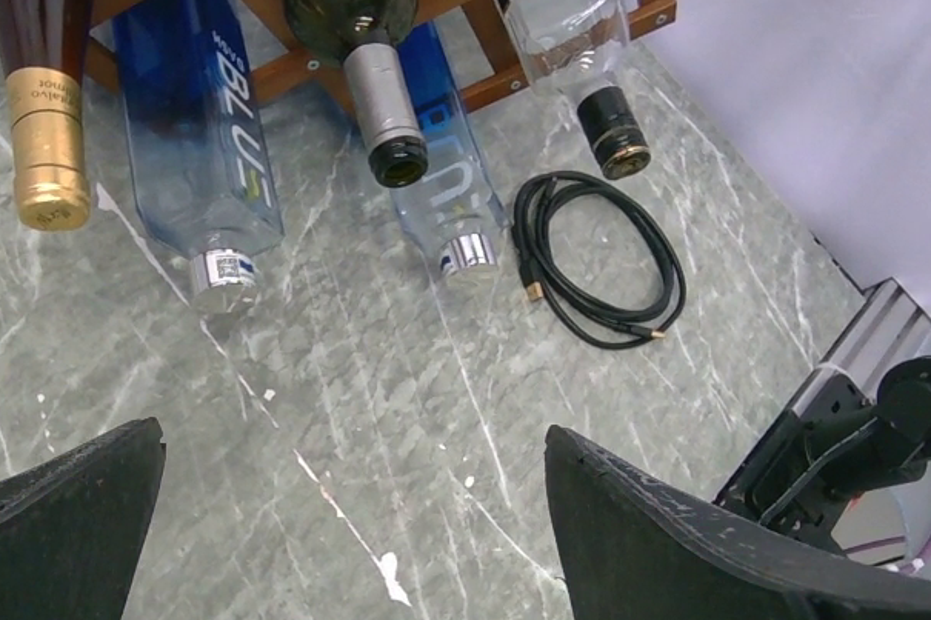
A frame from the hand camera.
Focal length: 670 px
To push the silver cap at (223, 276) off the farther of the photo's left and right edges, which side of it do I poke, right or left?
left
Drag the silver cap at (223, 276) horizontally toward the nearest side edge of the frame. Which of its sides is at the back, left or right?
right
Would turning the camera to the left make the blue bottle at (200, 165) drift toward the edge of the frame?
no
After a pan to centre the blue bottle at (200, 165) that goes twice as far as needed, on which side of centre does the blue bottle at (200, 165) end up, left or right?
right
